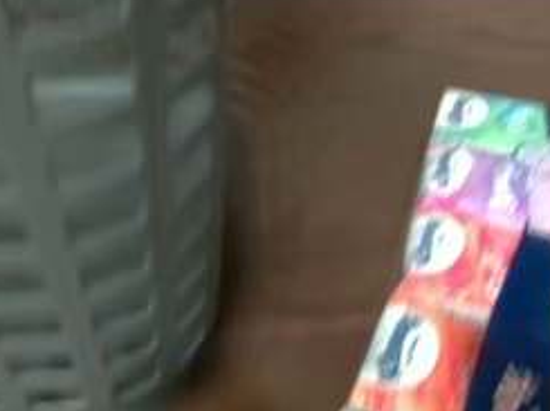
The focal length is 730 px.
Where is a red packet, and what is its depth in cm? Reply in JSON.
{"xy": [411, 387], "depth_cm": 25.1}
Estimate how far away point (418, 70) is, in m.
0.514
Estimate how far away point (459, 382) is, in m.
0.254
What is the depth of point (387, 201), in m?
0.413
